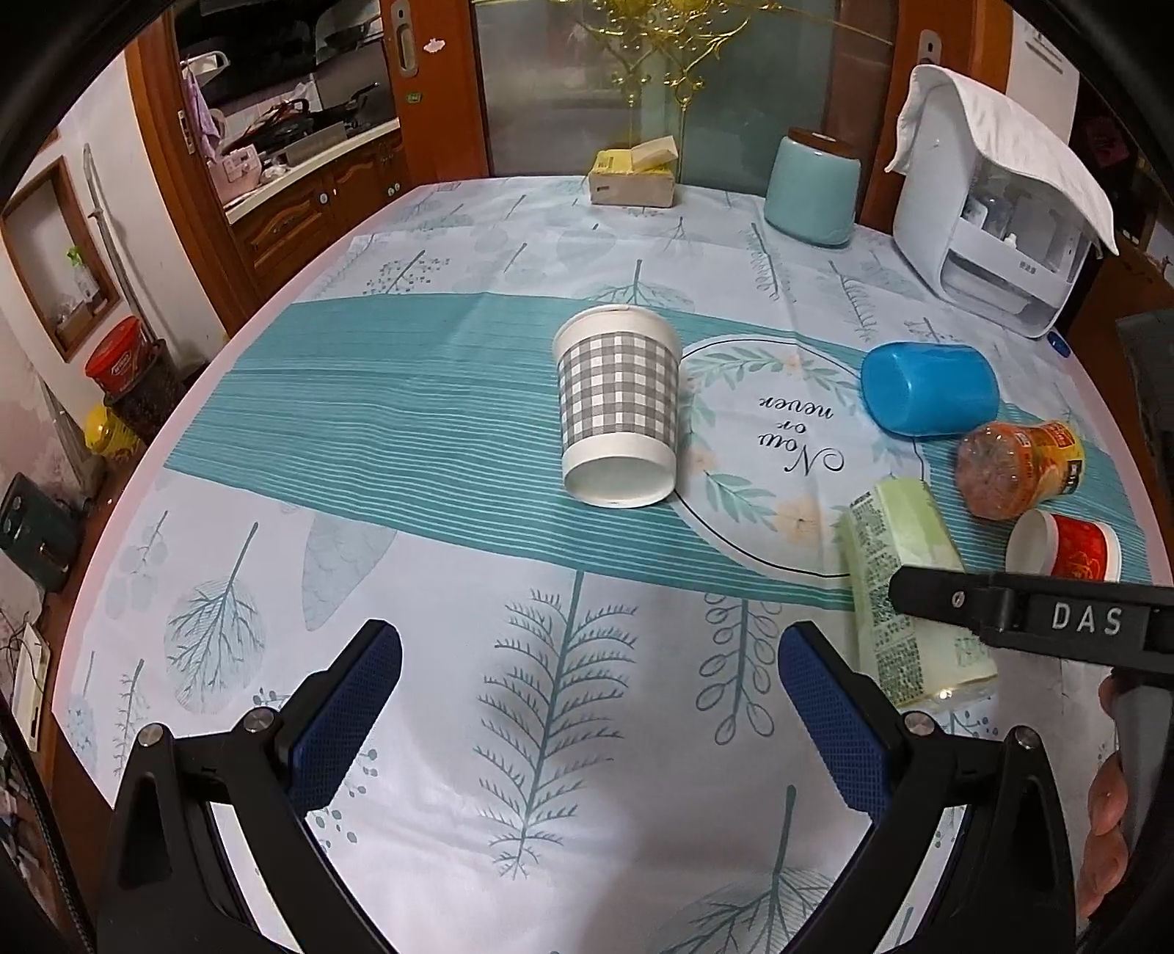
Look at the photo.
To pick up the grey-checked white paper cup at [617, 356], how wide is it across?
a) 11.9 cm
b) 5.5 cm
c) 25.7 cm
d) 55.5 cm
b
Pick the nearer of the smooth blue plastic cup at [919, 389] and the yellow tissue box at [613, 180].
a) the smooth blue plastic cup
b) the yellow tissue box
a
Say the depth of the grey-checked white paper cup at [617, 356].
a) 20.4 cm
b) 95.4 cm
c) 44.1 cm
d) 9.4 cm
a
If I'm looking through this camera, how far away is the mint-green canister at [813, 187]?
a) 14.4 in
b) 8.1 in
a
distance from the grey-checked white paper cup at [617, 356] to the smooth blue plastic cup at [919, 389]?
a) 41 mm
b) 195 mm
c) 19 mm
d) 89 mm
b
